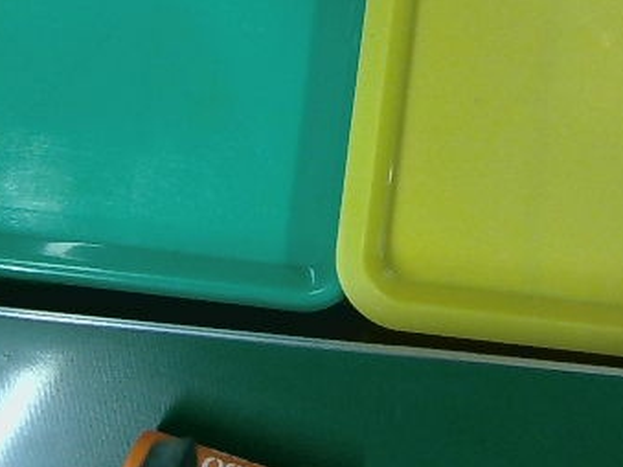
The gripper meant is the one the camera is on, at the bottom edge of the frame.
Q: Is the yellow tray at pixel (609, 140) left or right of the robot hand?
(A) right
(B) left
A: A
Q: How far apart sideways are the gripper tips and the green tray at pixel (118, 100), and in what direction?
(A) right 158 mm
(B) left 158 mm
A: B
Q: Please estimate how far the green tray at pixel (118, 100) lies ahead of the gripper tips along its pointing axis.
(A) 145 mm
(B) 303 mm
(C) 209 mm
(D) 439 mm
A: B
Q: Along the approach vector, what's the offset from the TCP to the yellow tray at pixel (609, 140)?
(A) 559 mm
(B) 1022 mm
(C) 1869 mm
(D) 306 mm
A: D
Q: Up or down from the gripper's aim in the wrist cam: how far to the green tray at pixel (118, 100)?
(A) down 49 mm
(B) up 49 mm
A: B
